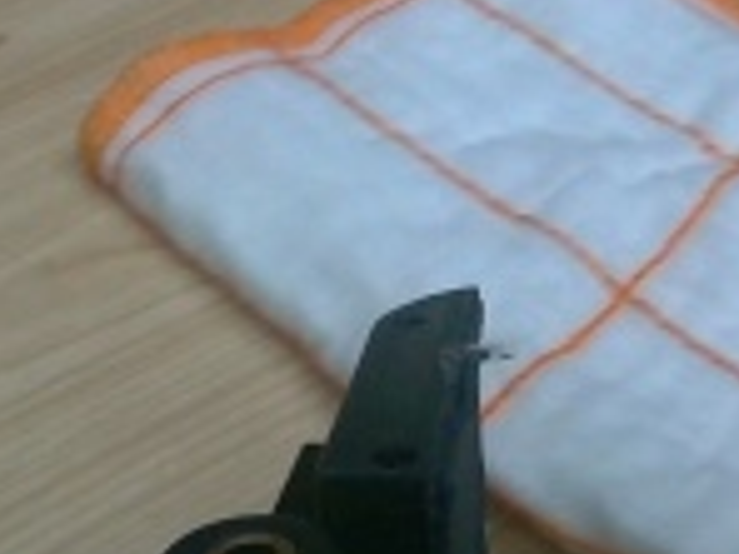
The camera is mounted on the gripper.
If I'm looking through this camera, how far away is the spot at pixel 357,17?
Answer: ~22.5 cm.
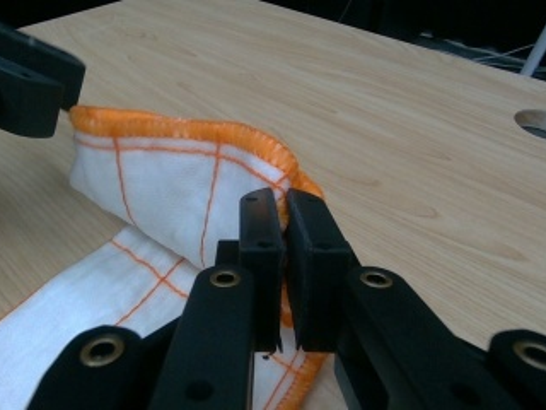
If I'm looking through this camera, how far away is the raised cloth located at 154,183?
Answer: ~14.2 cm.
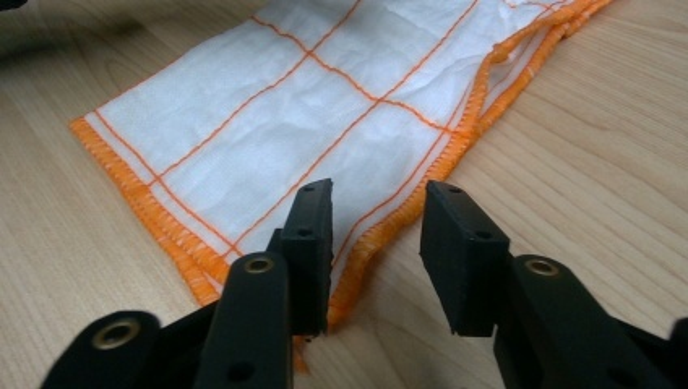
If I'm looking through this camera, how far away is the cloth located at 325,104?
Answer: ~15.5 cm.
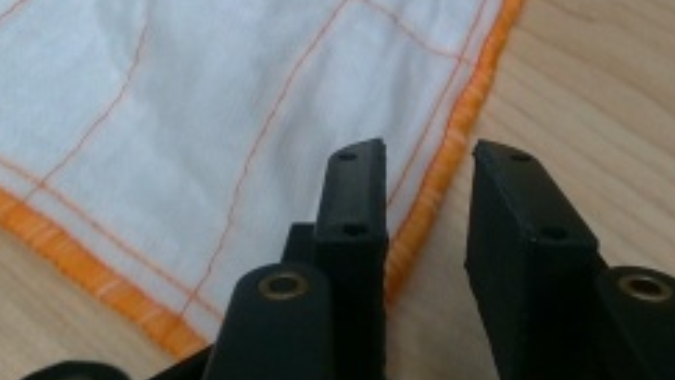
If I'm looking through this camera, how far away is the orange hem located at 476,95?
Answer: ~15.9 cm.
